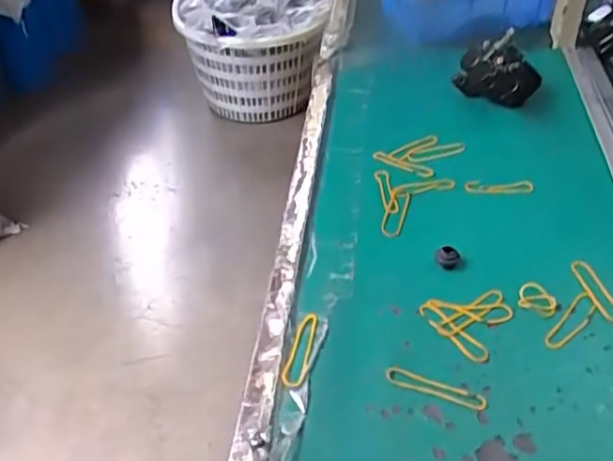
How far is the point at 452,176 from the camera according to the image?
0.578 metres

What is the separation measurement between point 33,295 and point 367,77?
3.825 feet

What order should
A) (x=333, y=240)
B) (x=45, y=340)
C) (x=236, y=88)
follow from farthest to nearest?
(x=236, y=88), (x=45, y=340), (x=333, y=240)

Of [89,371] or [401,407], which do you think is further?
[89,371]

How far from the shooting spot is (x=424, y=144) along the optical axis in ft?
2.051

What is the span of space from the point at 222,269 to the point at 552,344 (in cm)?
116.6

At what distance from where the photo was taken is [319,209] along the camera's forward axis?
54.6 centimetres

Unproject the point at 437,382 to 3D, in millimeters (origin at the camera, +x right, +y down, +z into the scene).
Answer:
(84, 97, 409)

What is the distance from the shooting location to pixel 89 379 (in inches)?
51.46

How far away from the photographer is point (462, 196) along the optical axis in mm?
564

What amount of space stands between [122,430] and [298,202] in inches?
33.91

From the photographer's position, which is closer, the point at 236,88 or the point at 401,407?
the point at 401,407

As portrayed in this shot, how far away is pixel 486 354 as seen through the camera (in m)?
0.427

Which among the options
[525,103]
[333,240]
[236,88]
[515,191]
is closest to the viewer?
[333,240]

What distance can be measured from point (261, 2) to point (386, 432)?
1.996 m

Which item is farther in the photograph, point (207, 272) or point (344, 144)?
point (207, 272)

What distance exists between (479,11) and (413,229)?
41.8cm

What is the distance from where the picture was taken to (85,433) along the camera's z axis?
1.229 metres

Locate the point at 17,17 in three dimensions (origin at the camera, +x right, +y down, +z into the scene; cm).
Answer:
(-98.9, -72.9, 217.4)

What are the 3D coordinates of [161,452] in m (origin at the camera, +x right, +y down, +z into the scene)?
(-0.262, 0.401, 1.158)

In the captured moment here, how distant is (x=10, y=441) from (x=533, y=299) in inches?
45.13

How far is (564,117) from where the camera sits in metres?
0.678

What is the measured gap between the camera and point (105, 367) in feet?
4.365
